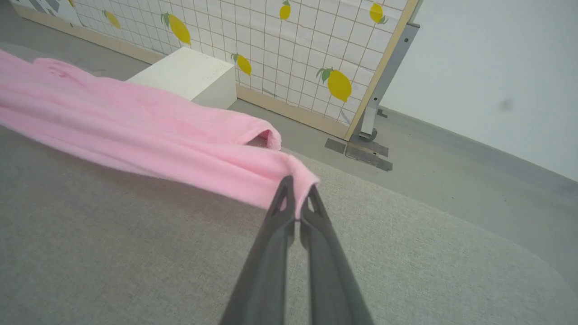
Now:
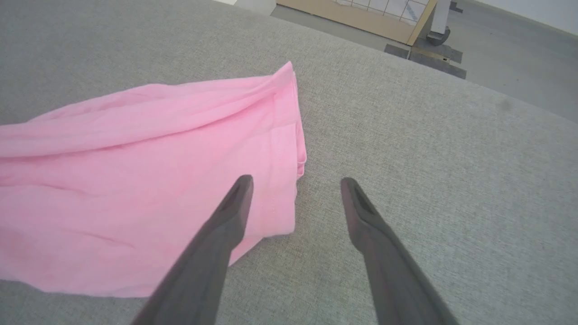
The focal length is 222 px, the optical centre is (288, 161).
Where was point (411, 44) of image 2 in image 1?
[347, 140]
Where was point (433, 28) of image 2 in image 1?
[362, 129]
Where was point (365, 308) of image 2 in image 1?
out of view
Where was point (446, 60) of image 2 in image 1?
[375, 154]
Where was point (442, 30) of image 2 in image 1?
[370, 132]
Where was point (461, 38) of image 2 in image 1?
[387, 136]
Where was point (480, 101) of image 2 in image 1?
[375, 204]
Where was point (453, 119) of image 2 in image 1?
[353, 220]
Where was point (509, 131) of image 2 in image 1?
[399, 231]
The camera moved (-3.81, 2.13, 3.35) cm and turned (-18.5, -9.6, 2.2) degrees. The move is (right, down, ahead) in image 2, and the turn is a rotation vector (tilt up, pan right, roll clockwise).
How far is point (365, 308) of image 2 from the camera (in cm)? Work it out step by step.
In image 1: out of view, so can't triangulate
Depth by eye ≈ 14.1 cm
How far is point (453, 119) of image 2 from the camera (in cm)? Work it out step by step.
In image 1: (353, 220)
Lens distortion: small
Without the rotation = (353, 220) rotated by (18.5, 9.6, -2.2) degrees = (394, 145)
Parallax in x = 394 - 453 = -59 px
Pixels from centre = 394 - 288 = 106 px
Depth = (focal length · move right - pixels from centre · move ahead) / parallax = (222 · (-3.81) - 106 · 3.35) / (-59) = (-845.82 - 355.1) / (-59) = -1200.92 / (-59) = 20.4 cm
